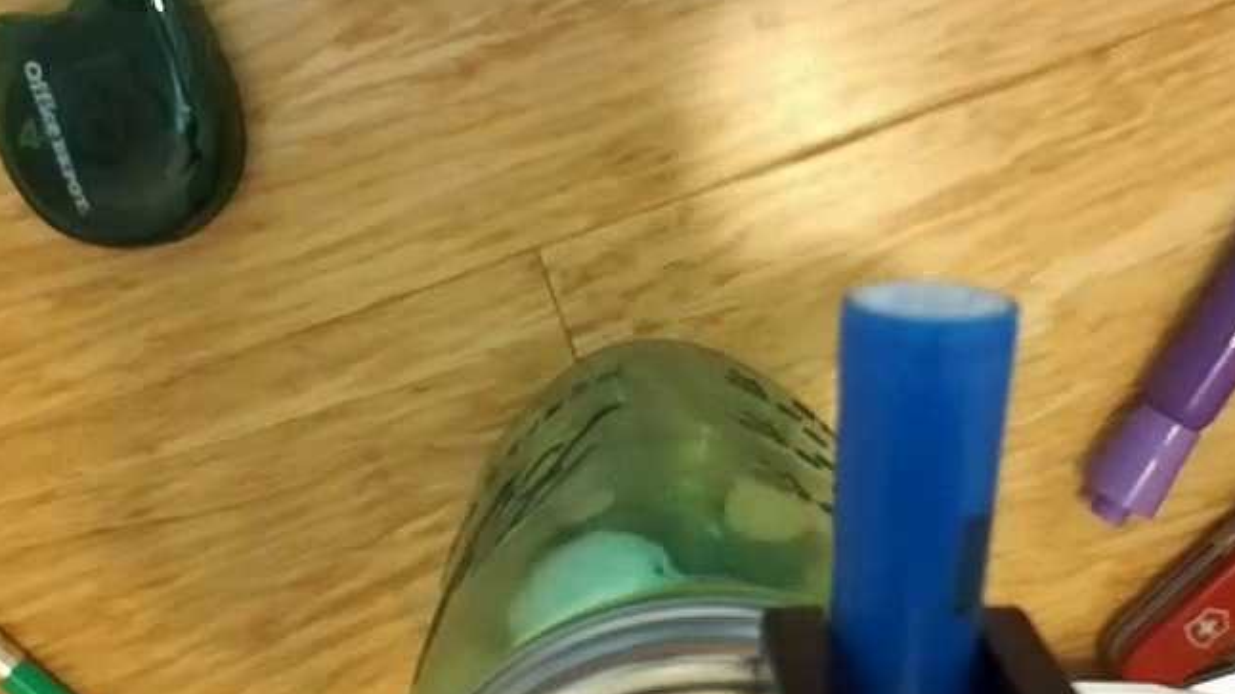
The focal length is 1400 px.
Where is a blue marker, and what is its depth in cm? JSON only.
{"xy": [926, 339], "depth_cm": 13.9}
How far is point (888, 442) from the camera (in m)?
0.144
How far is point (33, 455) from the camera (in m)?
0.335
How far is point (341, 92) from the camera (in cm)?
30.7
